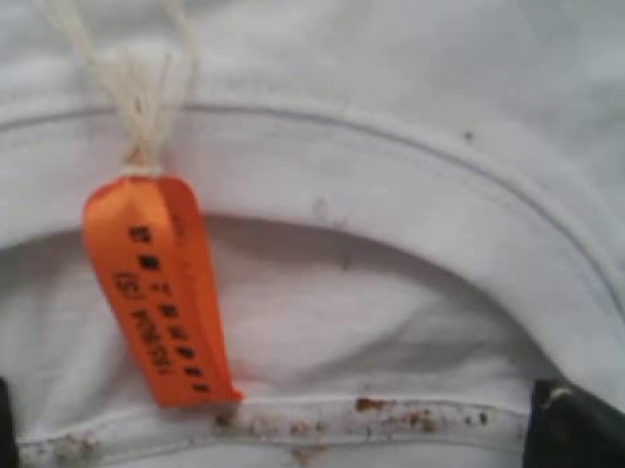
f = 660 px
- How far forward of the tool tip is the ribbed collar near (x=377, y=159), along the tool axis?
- 1.2 centimetres
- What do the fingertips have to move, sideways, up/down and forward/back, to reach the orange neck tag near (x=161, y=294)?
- left: 1.8 centimetres, up: 3.0 centimetres and back: 0.8 centimetres
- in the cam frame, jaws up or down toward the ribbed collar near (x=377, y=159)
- up
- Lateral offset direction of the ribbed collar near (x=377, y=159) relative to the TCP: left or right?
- right
